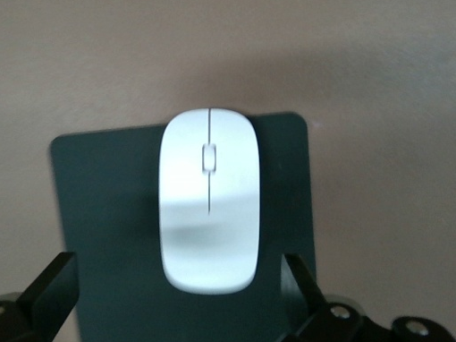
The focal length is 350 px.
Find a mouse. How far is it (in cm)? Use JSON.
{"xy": [209, 161], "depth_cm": 19.1}
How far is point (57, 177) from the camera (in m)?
0.221
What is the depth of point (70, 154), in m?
0.219
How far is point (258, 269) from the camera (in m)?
0.222
